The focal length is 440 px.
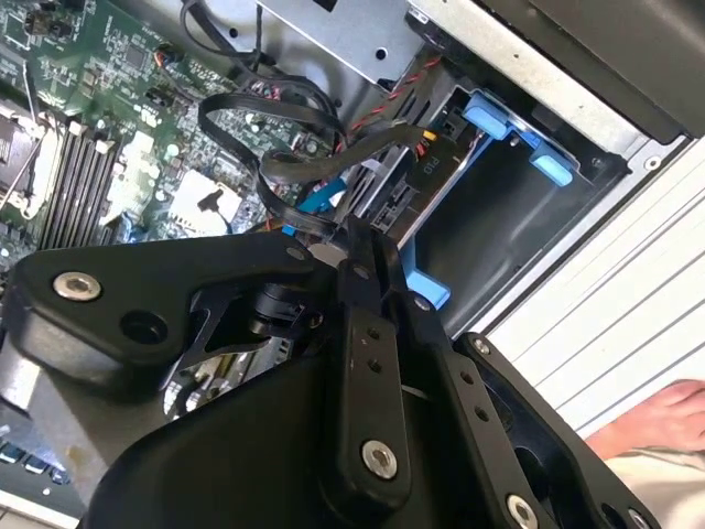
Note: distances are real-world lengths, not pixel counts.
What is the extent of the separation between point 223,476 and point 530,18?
14.6 centimetres

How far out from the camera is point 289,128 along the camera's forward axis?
30.6cm

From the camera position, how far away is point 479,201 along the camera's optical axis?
0.872ft

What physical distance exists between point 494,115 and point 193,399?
0.357 m

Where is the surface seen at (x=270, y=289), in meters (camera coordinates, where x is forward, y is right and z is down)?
(0.106, -0.019, 0.006)

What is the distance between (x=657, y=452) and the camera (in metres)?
0.683

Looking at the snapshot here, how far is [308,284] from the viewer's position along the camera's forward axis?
111 millimetres

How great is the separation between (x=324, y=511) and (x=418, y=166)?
0.466 ft

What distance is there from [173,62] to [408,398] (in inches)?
11.14

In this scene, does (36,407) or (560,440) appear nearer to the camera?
(36,407)

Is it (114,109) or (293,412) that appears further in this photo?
(114,109)

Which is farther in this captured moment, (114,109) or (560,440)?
(114,109)

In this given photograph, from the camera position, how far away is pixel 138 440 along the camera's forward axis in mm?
61

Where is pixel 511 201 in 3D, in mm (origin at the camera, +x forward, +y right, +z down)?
(231, 85, -33)

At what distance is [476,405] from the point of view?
0.284ft

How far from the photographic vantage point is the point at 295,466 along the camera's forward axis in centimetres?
6.7

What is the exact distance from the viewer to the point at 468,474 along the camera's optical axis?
0.072m

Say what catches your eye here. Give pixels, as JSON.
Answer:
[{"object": "black wire", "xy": [290, 164]}]
